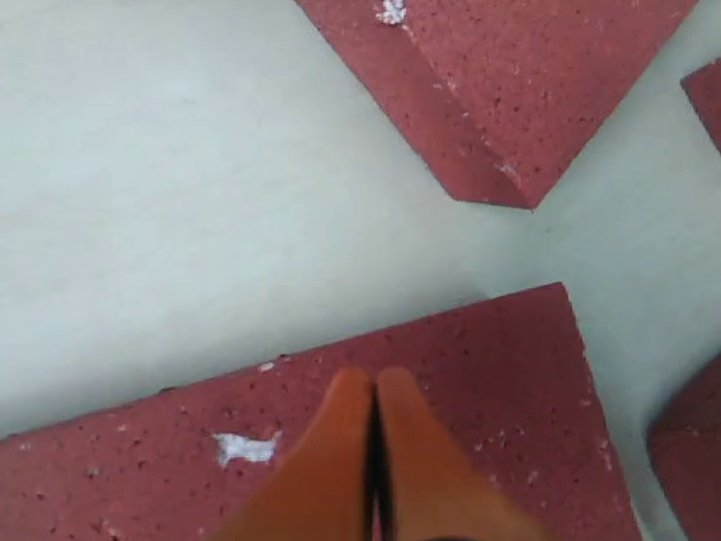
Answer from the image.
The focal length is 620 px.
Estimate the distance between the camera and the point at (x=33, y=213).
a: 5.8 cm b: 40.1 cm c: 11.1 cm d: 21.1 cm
d
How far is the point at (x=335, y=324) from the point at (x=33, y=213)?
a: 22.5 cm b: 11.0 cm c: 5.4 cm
b
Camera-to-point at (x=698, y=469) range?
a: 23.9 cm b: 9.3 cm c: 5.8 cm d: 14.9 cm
a
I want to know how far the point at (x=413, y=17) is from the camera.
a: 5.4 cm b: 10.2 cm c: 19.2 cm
c
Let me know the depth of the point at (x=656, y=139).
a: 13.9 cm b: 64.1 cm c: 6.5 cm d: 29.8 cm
d
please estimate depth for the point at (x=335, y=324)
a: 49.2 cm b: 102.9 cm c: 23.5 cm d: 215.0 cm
c
